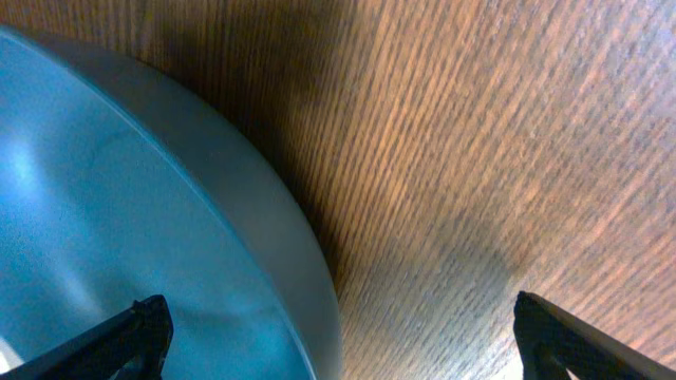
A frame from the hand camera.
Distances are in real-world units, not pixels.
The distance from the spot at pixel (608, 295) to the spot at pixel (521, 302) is 28 mm.
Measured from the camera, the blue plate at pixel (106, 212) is 166 mm away.
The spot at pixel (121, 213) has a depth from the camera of 163 mm.
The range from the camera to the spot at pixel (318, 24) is 95 mm.
